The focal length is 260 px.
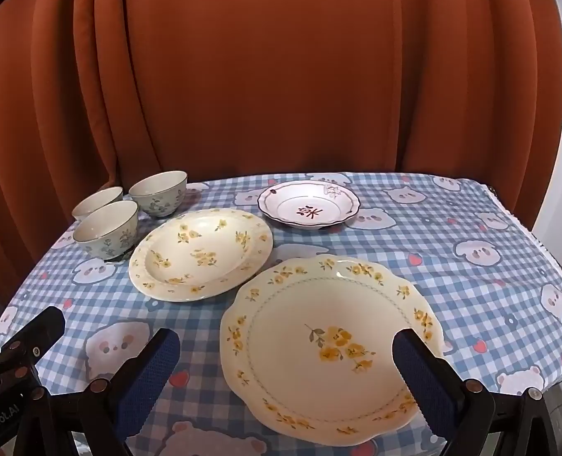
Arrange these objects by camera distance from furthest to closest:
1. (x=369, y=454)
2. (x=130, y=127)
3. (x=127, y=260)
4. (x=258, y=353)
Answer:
(x=130, y=127) > (x=127, y=260) > (x=258, y=353) > (x=369, y=454)

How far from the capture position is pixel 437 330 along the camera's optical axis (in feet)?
0.65

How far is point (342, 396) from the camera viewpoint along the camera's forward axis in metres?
0.18

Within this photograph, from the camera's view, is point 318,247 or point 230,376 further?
point 318,247

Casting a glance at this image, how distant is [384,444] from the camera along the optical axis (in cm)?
14.1

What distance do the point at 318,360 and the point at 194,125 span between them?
21.51 inches

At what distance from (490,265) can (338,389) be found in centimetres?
34.3

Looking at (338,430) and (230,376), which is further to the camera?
(230,376)

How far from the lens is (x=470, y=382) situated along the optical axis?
55mm

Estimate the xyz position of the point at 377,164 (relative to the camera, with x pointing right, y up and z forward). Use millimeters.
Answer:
(244, 167, 611)

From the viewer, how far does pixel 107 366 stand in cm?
20.5

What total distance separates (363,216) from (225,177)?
0.36m

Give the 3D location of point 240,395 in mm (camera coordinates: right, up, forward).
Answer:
(-32, -125, 161)

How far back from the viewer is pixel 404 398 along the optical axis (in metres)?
0.16

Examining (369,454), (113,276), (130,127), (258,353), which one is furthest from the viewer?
(130,127)

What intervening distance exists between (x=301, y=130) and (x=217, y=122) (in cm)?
19.4

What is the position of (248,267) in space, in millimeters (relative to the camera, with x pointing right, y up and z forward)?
(-38, -45, 292)

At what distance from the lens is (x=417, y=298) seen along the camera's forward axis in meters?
0.24

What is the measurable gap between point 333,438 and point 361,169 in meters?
0.60

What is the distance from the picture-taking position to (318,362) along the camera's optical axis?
213 mm

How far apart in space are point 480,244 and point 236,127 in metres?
0.57

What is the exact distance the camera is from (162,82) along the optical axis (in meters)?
0.47

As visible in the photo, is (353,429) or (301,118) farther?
(301,118)
